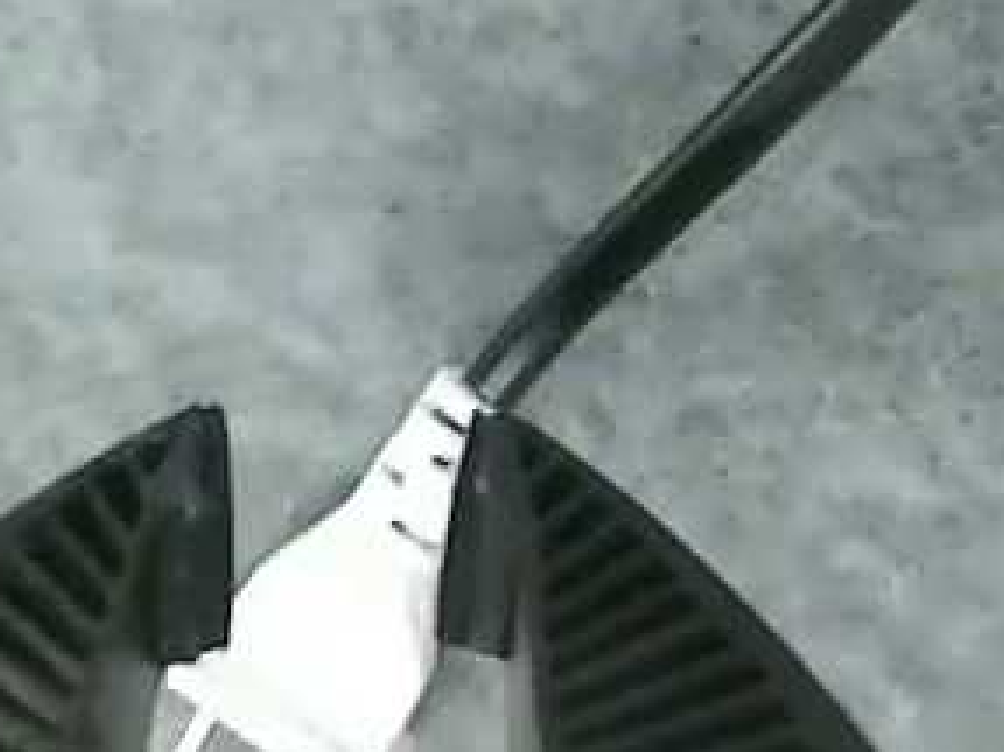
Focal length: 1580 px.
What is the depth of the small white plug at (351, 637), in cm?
16.1
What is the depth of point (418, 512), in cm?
15.7
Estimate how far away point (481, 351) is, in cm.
15.7
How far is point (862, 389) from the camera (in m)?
0.149
